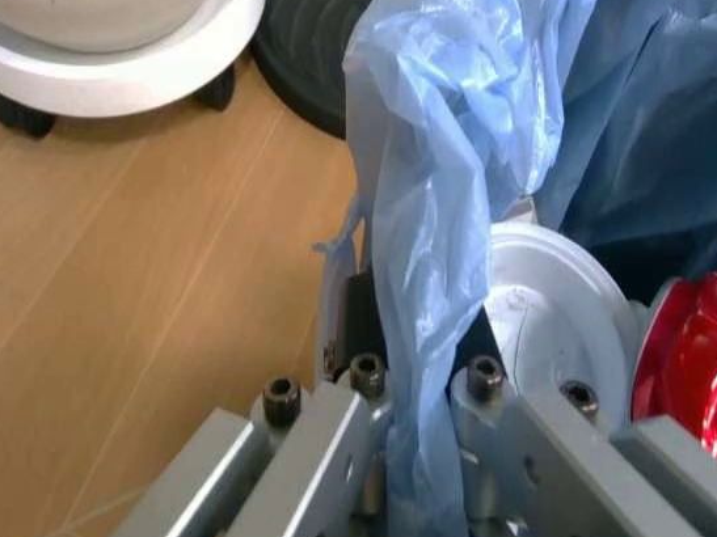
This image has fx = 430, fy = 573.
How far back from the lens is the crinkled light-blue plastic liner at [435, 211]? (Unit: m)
The camera is 0.081 m from the crinkled light-blue plastic liner at [435, 211].

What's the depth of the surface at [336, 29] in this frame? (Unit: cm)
It's roughly 62.5 cm from the lens.

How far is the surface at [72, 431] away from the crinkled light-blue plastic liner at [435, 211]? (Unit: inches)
Somewhere around 18.8 in.

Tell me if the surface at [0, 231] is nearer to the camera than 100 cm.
Yes.

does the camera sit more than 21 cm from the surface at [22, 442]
Yes.

